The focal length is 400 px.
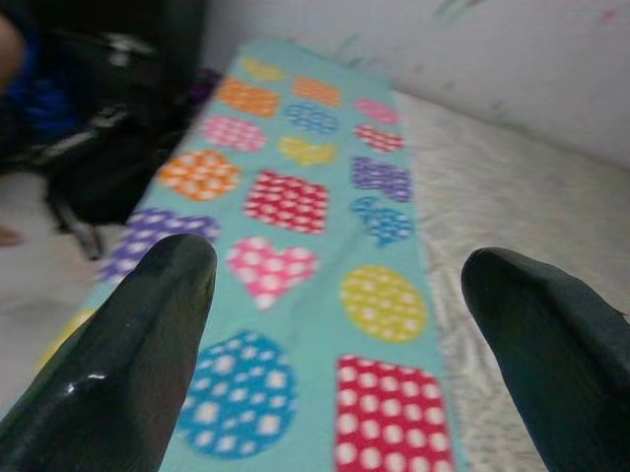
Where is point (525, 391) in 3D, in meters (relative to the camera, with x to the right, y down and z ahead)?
(0.040, 0.030, 0.076)

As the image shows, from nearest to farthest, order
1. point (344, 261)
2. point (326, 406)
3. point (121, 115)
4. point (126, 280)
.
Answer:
point (126, 280)
point (326, 406)
point (344, 261)
point (121, 115)

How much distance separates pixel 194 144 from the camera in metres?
0.72

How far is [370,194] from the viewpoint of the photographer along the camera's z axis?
2.625 ft

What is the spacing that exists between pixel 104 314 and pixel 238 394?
39.5 cm

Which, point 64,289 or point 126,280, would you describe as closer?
point 126,280

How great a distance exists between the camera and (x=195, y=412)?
39.8 centimetres

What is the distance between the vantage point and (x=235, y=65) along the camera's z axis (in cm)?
102.1

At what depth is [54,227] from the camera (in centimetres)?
100.5

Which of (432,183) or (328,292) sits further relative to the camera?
(432,183)

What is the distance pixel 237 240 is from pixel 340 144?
1.398 feet

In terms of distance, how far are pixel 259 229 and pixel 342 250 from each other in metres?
0.14

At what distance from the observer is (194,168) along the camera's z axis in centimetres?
67.4

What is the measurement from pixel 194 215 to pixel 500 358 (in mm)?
560

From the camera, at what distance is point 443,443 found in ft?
1.50

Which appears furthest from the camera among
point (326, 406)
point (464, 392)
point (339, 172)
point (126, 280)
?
point (339, 172)

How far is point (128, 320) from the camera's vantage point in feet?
0.21

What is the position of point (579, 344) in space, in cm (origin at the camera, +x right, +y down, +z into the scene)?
(4.2, 1.7, 6.3)

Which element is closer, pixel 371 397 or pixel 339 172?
pixel 371 397

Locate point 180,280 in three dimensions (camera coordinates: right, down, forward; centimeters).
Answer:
(-2.6, 0.9, 7.8)

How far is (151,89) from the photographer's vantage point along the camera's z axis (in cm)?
102.1

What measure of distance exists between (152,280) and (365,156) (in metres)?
0.87

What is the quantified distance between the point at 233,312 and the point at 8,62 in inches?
24.88
